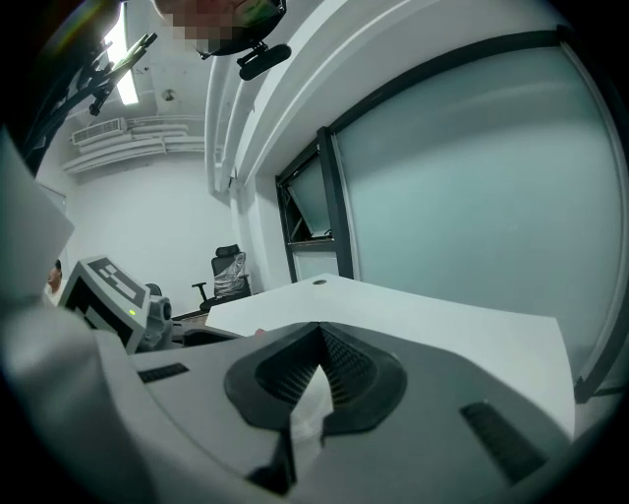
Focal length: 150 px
pixel (x=299, y=236) distance from viewpoint (feet): 6.0
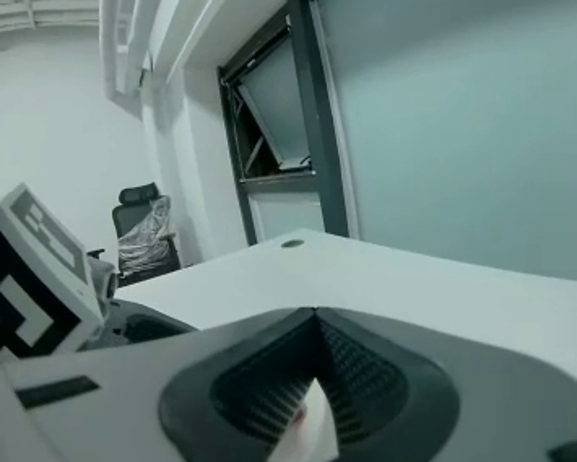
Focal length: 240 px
pixel (x=496, y=140) distance from viewpoint (feet): 1.8
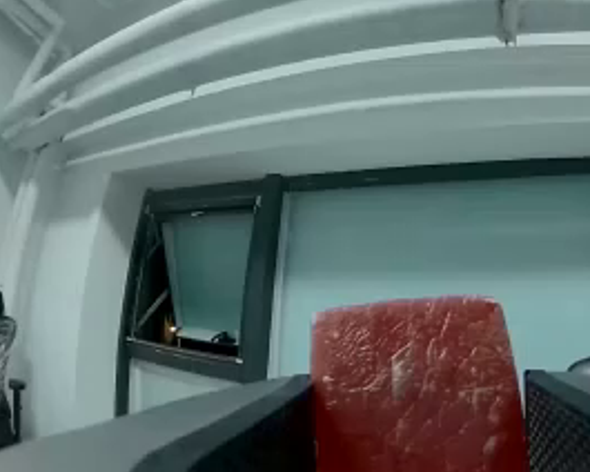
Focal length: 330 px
pixel (x=575, y=179) distance from viewpoint (feet): 3.3
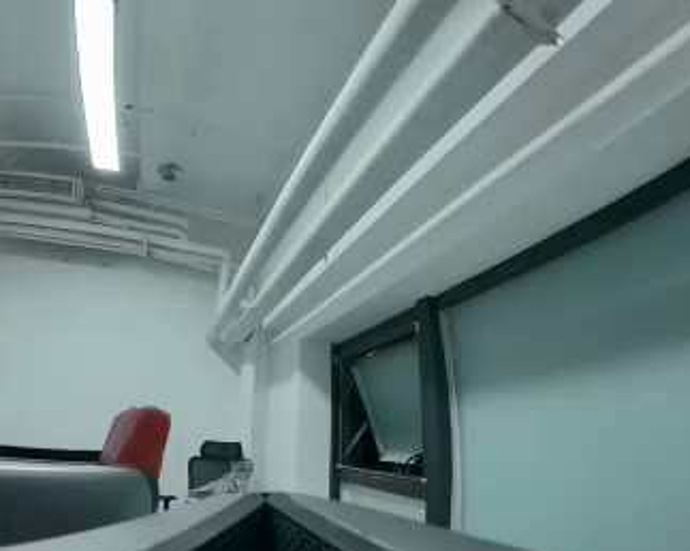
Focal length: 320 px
pixel (x=41, y=120) distance from viewpoint (feet): 5.6
